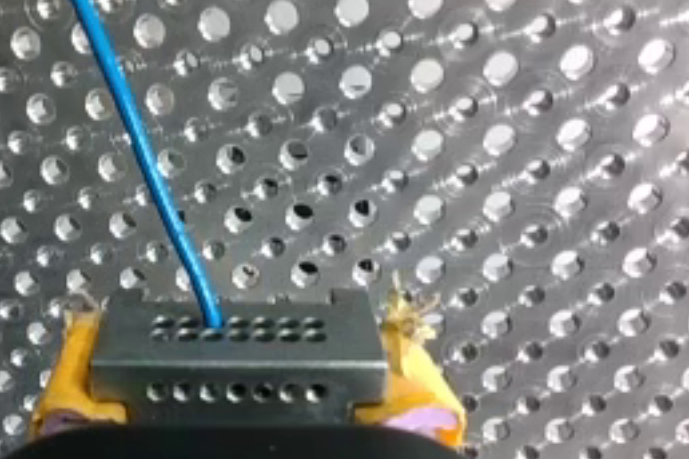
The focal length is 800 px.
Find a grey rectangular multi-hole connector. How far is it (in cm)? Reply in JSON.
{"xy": [289, 366], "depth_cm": 11.5}
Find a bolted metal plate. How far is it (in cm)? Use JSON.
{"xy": [511, 132], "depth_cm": 23.2}
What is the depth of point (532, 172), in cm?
23.8
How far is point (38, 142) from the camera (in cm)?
26.2
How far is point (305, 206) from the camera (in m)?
0.26
